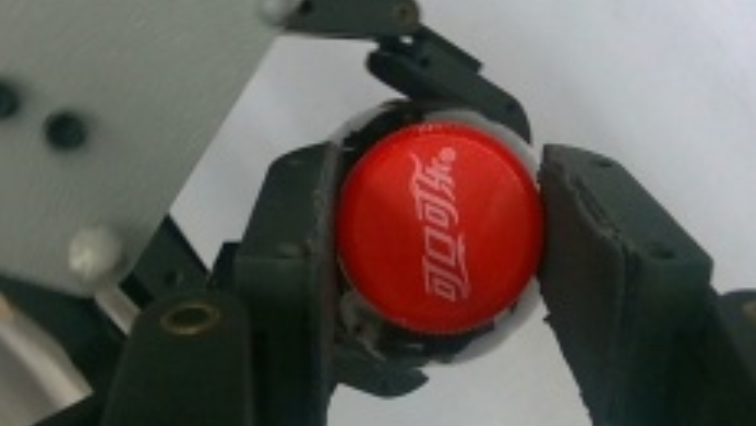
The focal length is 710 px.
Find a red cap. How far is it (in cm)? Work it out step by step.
Pixel: (436, 227)
Edges: (440, 119), (440, 335)
Apparent span = 335 - 119 = 216 px
Physical span: about 3.1 cm
Distance = focal length * physical span / apparent span = 710 * 3.1 / 216 = 10.2 cm
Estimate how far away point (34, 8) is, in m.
0.096
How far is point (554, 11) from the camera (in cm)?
32.2
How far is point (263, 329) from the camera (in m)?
0.077
